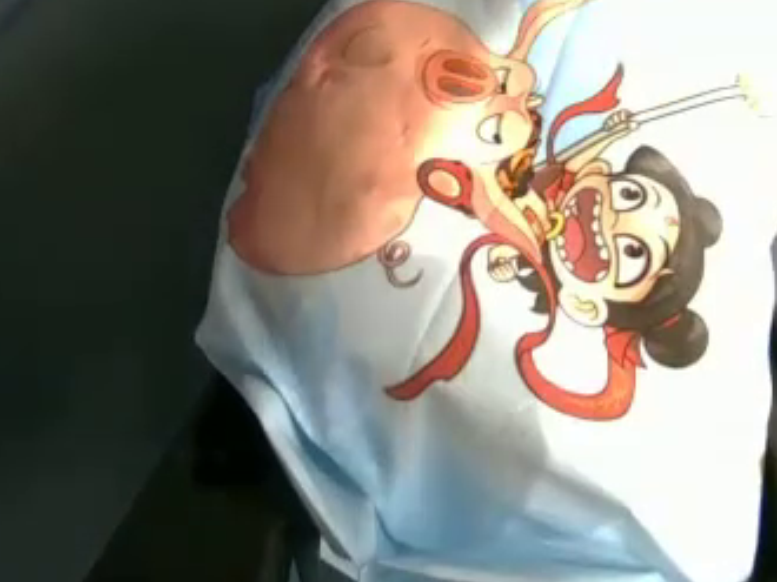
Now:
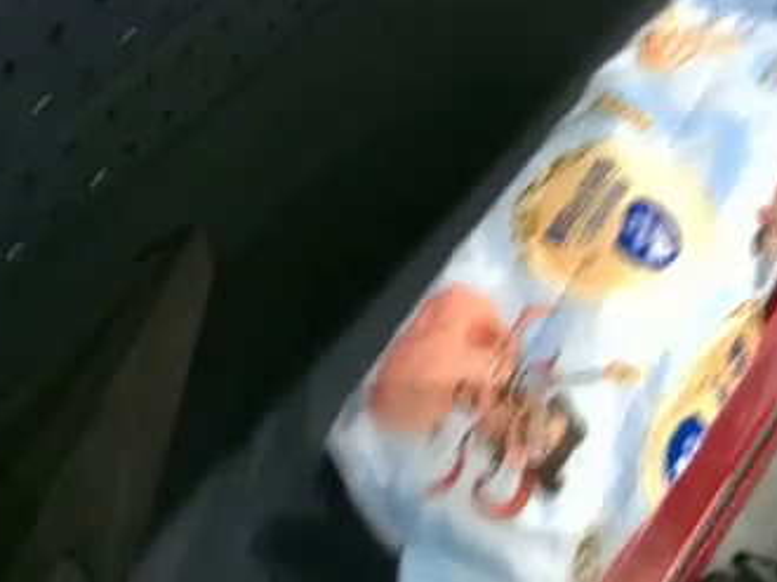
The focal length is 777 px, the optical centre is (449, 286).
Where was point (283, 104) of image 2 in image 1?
[109, 10]
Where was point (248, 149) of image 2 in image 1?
[65, 84]
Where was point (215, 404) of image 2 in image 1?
[74, 496]
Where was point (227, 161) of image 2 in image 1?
[34, 106]
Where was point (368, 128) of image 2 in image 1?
[245, 37]
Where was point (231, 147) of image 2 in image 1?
[38, 83]
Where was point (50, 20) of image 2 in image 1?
out of view
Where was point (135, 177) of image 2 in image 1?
out of view
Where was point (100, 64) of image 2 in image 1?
out of view
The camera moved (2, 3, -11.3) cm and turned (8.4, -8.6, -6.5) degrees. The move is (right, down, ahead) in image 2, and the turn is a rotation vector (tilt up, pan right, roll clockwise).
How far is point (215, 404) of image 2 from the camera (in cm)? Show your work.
Same point in image 1: (74, 496)
Lens distortion: small
Corrected for the turn = (74, 496) rotated by (-8.4, 8.6, 6.5) degrees = (169, 569)
Parallax in y = 569 - 404 = 165 px
Pixels from centre = 569 - 286 = 283 px
Depth = (focal length * move down - pixels from centre * move ahead) / parallax = (777 * 3 - 283 * (-11.3)) / 165 = (2331 - (-3197.9)) / 165 = 5528.9 / 165 = 33.5 cm
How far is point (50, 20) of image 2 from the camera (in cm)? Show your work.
Same point in image 1: out of view, so can't triangulate
Depth by eye ~ 33.7 cm
